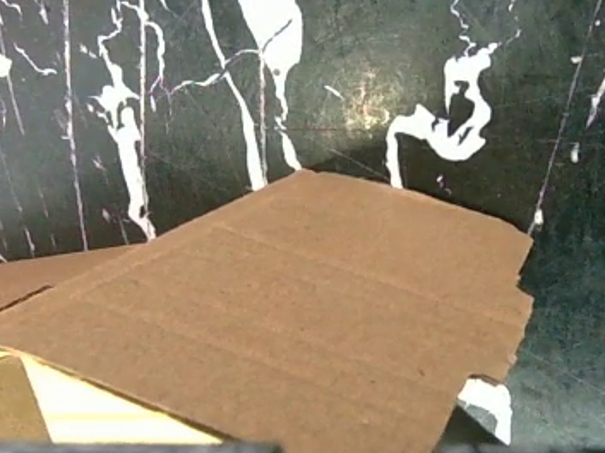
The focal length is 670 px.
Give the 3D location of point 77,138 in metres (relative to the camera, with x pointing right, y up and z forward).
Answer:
(-0.056, 0.022, 0.177)

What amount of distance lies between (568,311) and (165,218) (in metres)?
0.099

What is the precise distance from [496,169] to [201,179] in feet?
0.231

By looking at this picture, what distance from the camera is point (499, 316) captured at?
0.106 meters

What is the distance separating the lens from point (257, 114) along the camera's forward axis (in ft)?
0.497

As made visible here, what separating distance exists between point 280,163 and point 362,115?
0.023 m

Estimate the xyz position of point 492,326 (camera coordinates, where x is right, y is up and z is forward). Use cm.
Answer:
(3.0, -1.6, 10.4)

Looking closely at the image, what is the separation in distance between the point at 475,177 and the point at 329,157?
32 mm

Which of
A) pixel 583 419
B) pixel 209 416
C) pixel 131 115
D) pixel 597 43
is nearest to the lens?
pixel 209 416

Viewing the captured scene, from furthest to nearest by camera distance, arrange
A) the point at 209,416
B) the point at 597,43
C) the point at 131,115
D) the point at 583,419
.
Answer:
the point at 131,115
the point at 583,419
the point at 597,43
the point at 209,416

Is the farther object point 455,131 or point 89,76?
point 89,76

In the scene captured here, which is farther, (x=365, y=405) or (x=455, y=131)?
(x=455, y=131)

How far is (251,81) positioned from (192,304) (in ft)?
0.210

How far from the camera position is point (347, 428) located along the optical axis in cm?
8.1

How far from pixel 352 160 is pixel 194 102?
4.0 cm

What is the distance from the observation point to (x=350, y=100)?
14.1cm

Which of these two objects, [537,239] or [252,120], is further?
[252,120]

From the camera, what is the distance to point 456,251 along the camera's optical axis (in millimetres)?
121

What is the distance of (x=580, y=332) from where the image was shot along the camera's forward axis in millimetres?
133

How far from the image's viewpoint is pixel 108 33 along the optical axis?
163mm

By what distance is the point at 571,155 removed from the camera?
12.4 cm

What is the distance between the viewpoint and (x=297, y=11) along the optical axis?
140 mm

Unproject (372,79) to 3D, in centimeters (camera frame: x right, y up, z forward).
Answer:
(1.5, 3.0, 13.7)
